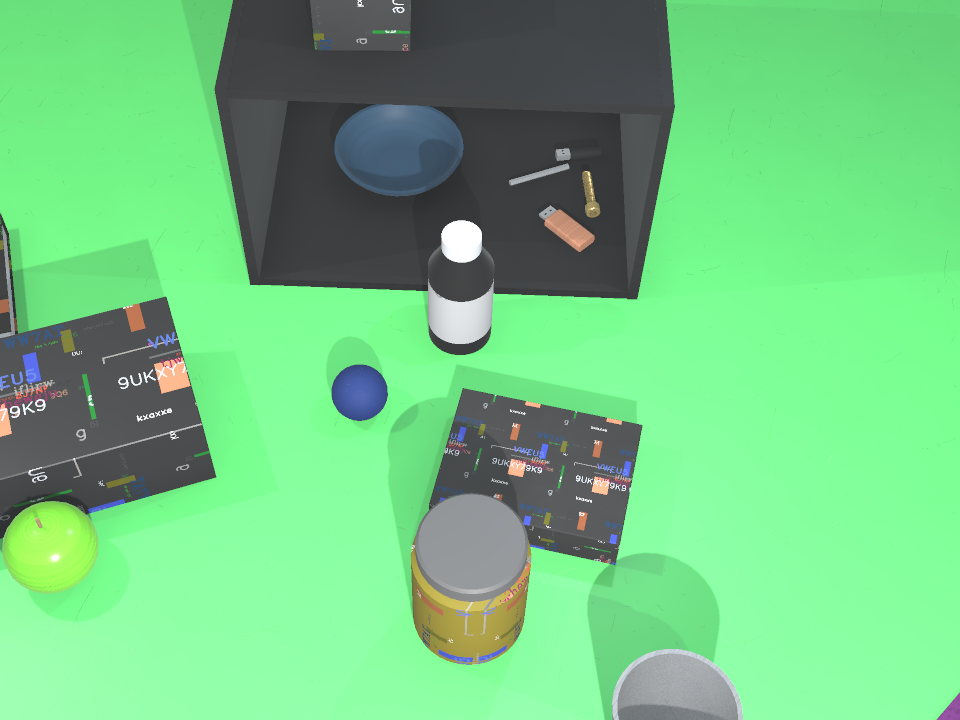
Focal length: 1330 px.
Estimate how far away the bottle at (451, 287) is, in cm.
100.3
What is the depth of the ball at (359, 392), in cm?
99.8
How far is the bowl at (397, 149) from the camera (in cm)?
115.3
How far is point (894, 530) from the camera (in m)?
0.97
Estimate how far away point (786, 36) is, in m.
1.29
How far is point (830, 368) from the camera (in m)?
1.06
